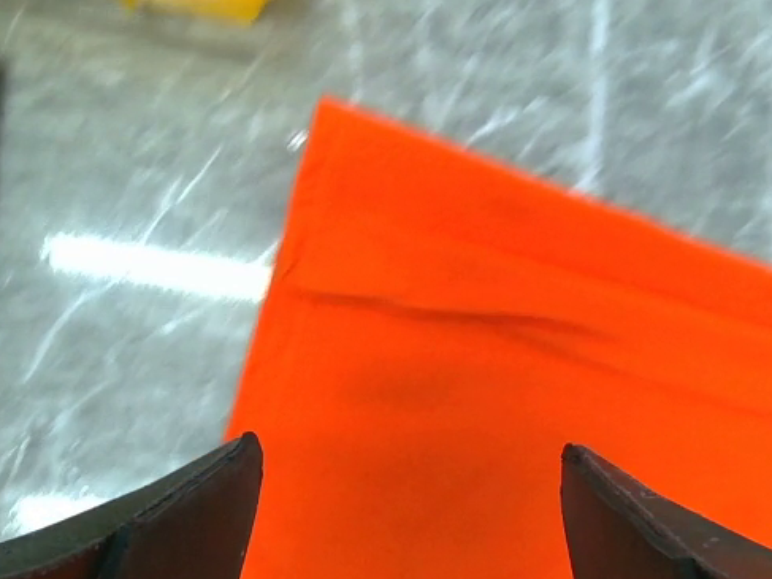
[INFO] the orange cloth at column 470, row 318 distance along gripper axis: 0.135m
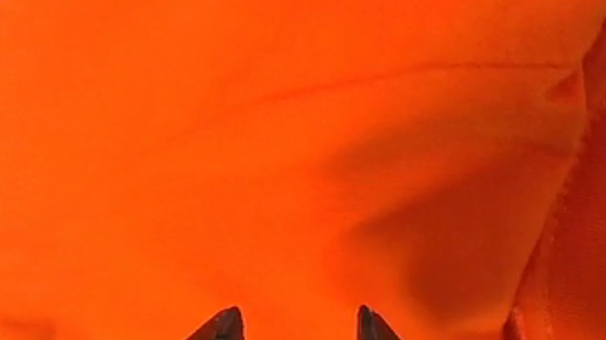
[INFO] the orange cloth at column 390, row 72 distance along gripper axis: 0.049m
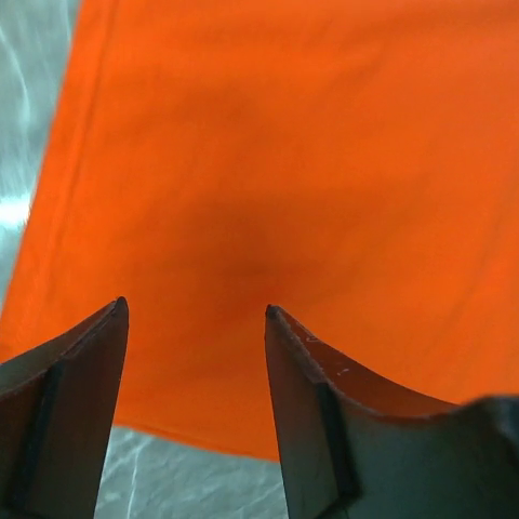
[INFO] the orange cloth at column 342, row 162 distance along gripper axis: 0.133m
